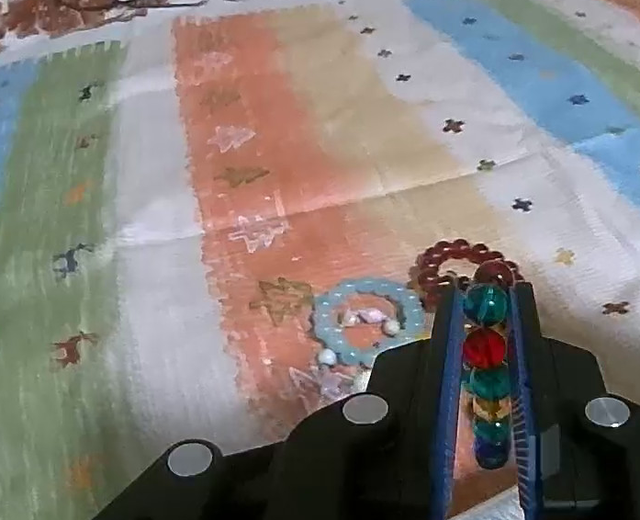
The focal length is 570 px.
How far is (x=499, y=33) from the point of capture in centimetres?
63.2

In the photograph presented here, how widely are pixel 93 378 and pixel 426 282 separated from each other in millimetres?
217

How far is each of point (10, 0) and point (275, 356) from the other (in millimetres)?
771

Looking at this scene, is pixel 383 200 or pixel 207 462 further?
pixel 383 200

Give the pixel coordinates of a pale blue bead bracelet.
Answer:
(374,317)

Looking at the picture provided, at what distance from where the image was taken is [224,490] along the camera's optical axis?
7.5cm

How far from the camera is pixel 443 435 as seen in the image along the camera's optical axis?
80 mm

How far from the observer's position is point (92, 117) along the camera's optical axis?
525 millimetres

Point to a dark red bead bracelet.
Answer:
(464, 257)

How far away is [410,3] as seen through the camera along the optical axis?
703 millimetres

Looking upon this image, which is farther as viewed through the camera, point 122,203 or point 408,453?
point 122,203

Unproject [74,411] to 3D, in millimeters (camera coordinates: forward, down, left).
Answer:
(299, 89, 146)

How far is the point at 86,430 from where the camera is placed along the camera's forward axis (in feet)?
0.95

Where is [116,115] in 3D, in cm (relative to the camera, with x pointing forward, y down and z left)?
(52.4, -13.1, 20.8)

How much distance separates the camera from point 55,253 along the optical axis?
39.2cm

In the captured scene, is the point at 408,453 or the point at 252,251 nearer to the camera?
the point at 408,453

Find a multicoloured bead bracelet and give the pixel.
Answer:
[488, 369]

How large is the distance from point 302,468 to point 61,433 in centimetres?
27.0

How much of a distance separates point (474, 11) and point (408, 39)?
0.474ft

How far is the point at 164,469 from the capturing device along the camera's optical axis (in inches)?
3.00
